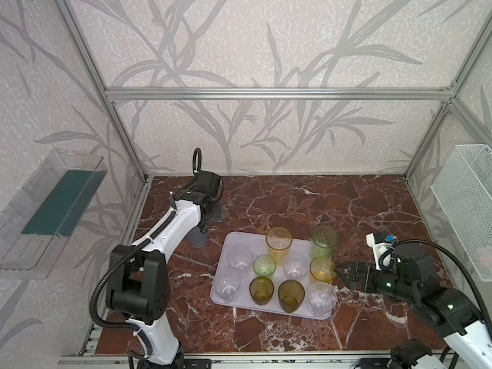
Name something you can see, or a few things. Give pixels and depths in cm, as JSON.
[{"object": "clear faceted cup", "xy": [238, 261], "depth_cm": 95.8}, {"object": "clear cup", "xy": [296, 268], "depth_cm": 94.6}, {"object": "clear cup behind blue", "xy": [227, 288], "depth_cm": 90.8}]
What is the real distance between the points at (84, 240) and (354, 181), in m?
1.05
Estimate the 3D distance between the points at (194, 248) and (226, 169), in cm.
41.5
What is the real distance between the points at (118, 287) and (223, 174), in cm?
82.5
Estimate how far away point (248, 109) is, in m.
1.04
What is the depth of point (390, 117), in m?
1.08
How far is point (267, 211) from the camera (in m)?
1.11
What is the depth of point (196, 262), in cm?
97.2
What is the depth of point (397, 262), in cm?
57.4
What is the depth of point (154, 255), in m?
0.48
